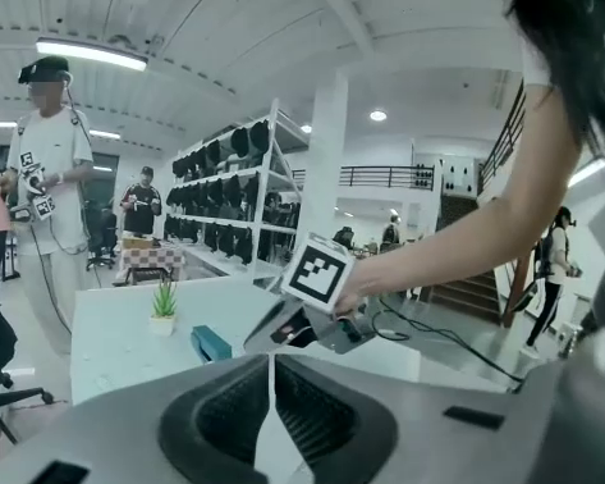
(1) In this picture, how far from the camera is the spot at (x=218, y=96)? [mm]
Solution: about 2173 mm
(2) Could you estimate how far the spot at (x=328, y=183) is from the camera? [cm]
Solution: about 169.6 cm
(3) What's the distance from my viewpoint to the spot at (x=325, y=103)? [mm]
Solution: about 1635 mm
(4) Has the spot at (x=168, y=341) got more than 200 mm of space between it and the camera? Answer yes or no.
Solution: yes
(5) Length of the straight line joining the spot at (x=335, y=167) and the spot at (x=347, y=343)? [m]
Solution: about 1.690 m
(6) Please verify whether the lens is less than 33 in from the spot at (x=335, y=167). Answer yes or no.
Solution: no
